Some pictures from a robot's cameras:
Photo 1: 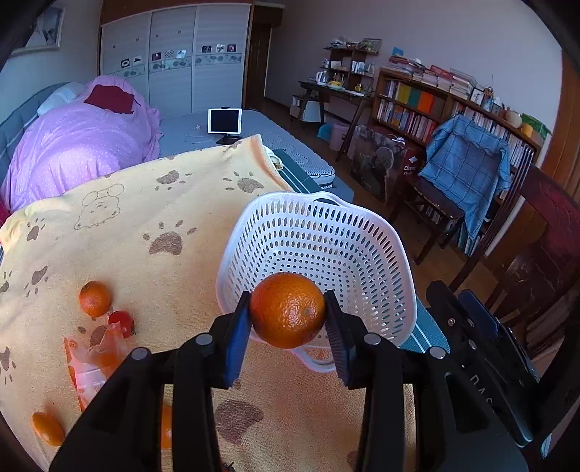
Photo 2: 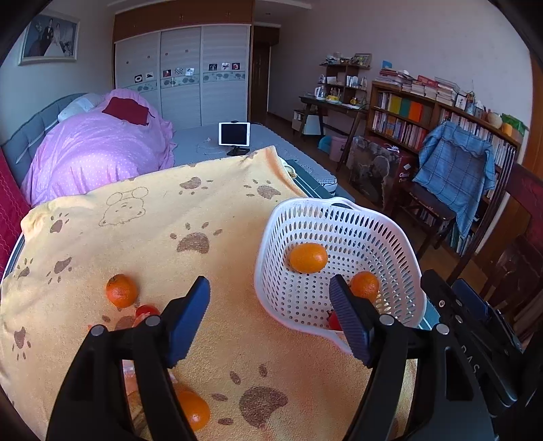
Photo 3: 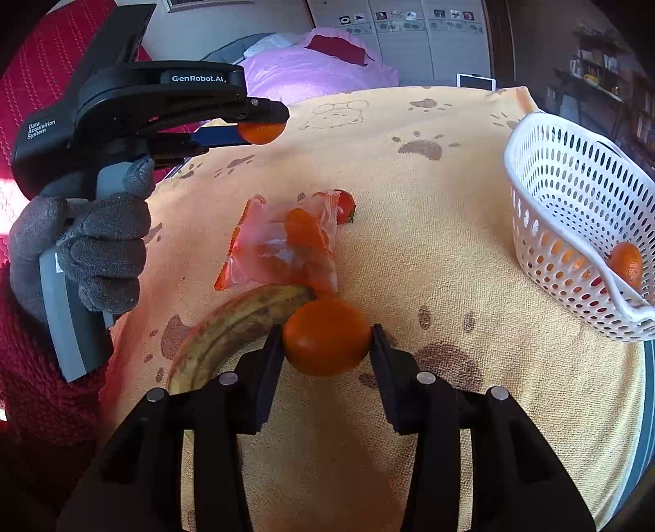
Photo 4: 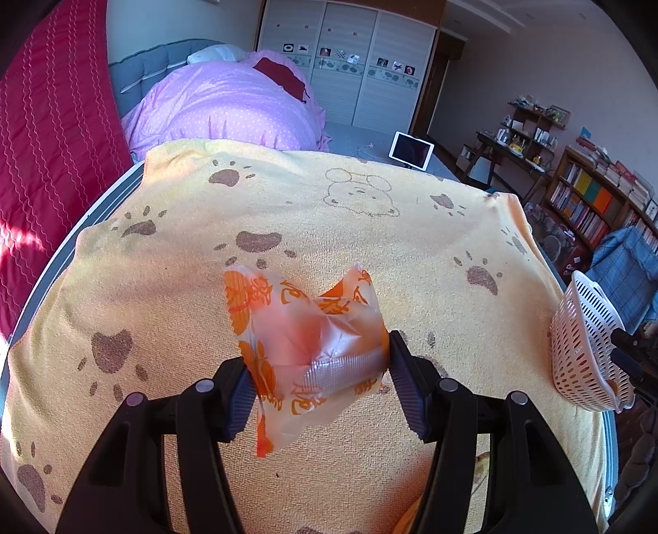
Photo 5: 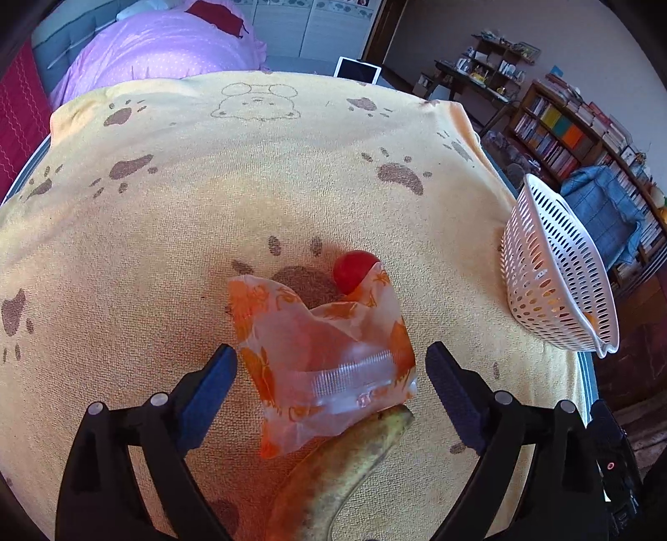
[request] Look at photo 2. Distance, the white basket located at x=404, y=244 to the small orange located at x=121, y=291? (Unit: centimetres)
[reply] Approximately 32.6 cm
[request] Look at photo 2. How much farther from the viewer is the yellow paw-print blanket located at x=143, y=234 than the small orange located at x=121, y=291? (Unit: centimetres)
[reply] Approximately 9.7 cm
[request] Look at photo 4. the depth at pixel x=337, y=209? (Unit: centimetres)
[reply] Approximately 29.0 cm
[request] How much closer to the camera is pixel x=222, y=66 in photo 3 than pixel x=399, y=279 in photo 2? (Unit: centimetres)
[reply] 10.9 cm
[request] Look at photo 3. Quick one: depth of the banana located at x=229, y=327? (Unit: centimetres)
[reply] Approximately 13.8 cm
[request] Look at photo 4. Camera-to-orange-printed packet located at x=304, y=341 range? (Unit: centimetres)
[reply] Approximately 8.7 cm
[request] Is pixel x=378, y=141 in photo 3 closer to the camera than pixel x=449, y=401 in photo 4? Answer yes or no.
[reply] No
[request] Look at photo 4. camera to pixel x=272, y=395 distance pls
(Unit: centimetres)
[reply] Approximately 8.7 cm
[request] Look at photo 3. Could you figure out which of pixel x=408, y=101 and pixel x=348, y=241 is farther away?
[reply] Pixel x=408, y=101
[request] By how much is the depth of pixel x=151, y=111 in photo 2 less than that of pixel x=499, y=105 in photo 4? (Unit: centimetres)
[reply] 67.8 cm
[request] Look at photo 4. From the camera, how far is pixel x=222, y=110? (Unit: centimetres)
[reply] Approximately 71.0 cm
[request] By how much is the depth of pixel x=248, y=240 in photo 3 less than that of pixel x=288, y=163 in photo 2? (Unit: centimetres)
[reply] 36.9 cm
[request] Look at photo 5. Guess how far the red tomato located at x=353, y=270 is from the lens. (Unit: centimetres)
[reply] Approximately 13.9 cm
